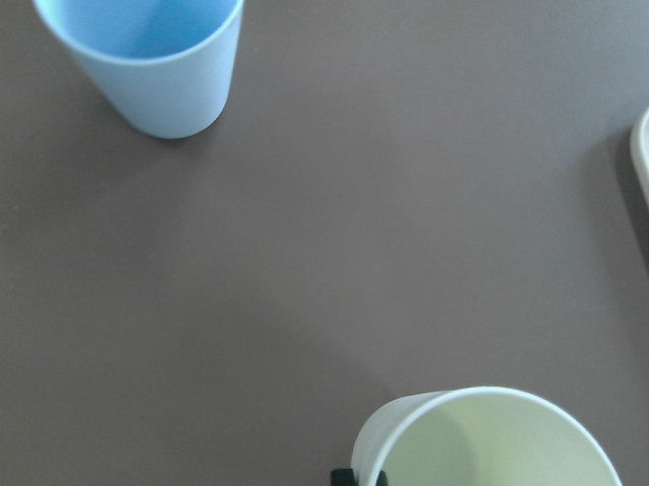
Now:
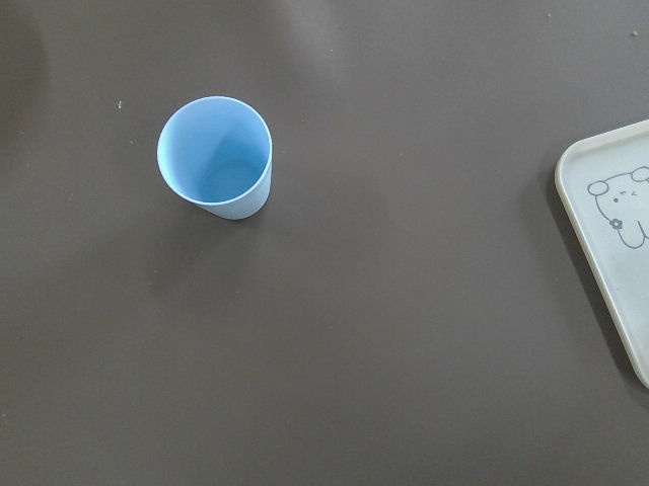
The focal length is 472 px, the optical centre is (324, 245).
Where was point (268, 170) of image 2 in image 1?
[228, 32]
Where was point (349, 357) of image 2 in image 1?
[324, 372]
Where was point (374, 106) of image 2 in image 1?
[392, 10]
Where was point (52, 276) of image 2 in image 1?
out of view
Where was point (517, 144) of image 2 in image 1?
[582, 91]
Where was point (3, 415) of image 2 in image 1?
out of view
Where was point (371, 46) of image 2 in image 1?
out of view
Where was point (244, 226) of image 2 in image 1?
[180, 151]
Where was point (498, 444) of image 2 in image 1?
out of view
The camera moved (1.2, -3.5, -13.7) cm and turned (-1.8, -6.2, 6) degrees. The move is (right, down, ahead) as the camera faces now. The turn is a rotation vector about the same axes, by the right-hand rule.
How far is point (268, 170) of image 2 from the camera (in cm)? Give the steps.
In image 1: (228, 32)
Lens distortion: small
With the camera's turn undone = (228, 32) rotated by (1.8, 6.2, -6) degrees = (257, 27)
Parallax in y = 27 - 170 = -143 px
Pixels from centre = 27 - 245 = -218 px
Depth = (focal length · move down - pixels from centre · move ahead) / parallax = (472 · (-3.5) - (-218) · (-13.7)) / (-143) = (-1652 - 2986.6) / (-143) = -4638.6 / (-143) = 32.4 cm
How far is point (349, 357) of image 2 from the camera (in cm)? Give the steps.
In image 1: (324, 372)
Lens distortion: small
With the camera's turn undone = (324, 372) rotated by (1.8, 6.2, -6) degrees = (388, 354)
Parallax in x = 388 - 349 = 39 px
Pixels from centre = 388 - 324 = 64 px
Depth = (focal length · move right - pixels from centre · move ahead) / parallax = (472 · 1.2 - 64 · (-13.7)) / 39 = (566.4 - (-876.8)) / 39 = 1443.2 / 39 = 37.0 cm
